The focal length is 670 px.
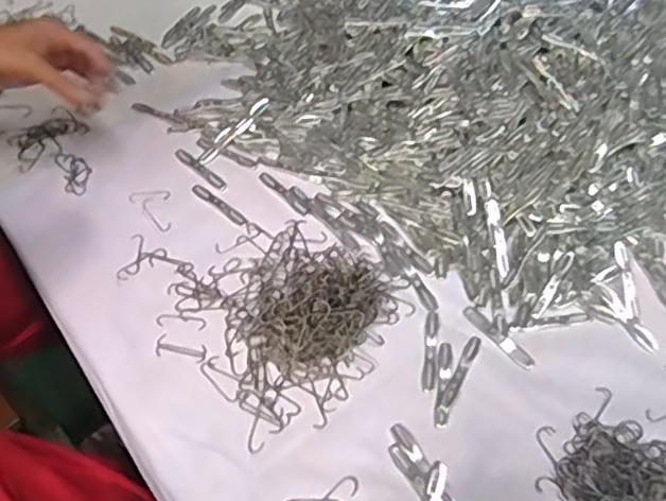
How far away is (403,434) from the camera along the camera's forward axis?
49.6cm

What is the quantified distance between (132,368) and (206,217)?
15.8 centimetres

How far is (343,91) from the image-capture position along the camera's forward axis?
679mm

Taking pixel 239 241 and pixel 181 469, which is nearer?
pixel 181 469

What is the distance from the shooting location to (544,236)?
1.914 ft

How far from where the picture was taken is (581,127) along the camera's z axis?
60.3 cm

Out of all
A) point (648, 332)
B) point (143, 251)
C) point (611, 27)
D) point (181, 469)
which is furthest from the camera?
point (611, 27)

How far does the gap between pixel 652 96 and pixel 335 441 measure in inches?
17.36

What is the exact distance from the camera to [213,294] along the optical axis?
22.42 inches

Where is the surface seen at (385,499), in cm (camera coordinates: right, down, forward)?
(3.7, 17.3, 46.9)

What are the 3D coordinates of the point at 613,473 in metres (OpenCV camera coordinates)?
(0.194, 0.154, 0.464)

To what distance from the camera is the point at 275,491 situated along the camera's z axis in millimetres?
472

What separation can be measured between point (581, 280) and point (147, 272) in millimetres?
371

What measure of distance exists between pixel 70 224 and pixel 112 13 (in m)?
0.322

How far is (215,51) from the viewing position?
0.755 meters

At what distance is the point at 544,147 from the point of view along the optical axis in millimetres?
598

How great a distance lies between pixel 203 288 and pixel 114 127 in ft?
0.741

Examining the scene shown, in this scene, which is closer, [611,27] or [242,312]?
[242,312]

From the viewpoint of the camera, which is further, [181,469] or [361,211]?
[361,211]

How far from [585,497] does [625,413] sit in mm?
78

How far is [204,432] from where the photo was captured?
50.0 cm

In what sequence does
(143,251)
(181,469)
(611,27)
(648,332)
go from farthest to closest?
(611,27) → (143,251) → (648,332) → (181,469)

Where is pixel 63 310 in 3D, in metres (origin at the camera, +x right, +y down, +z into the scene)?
(-0.227, 0.050, 0.566)
